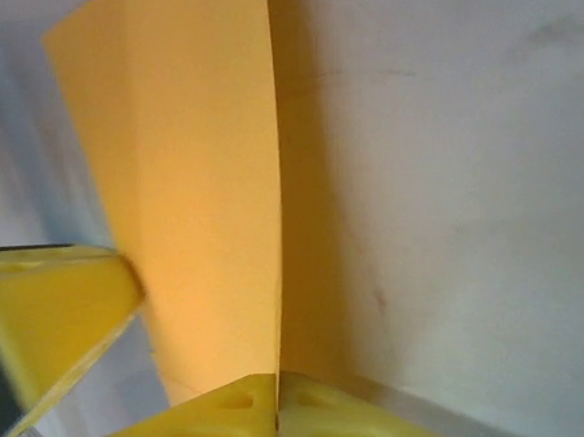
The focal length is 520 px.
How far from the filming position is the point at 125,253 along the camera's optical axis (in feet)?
0.493

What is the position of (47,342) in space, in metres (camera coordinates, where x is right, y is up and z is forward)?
(-0.061, -0.031, 0.128)

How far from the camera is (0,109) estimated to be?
194mm

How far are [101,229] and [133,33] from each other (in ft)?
0.257

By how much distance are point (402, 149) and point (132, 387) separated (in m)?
0.179

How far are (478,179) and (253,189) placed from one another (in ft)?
0.140

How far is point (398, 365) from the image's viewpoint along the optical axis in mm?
85

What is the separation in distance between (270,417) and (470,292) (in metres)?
0.033

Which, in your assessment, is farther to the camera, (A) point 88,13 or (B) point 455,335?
(A) point 88,13

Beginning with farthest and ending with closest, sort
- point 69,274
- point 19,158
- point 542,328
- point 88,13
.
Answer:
point 19,158, point 69,274, point 88,13, point 542,328

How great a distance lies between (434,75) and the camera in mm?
61

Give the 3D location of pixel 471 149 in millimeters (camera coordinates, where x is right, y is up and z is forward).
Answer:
(21, 8, 61)

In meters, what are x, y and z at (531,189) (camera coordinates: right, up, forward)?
(0.026, 0.003, 0.058)

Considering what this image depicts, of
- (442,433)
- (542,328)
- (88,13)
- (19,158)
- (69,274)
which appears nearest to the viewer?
(542,328)

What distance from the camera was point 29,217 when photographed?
22.6cm

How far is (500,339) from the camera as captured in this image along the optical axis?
6.9 centimetres

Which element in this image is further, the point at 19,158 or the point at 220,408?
the point at 19,158

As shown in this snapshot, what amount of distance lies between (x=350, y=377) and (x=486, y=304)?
0.118 ft

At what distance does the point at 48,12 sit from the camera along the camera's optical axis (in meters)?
0.130

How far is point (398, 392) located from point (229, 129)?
0.053 m

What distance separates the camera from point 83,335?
0.439 ft

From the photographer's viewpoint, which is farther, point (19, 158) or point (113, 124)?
point (19, 158)

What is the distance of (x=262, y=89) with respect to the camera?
0.082 metres
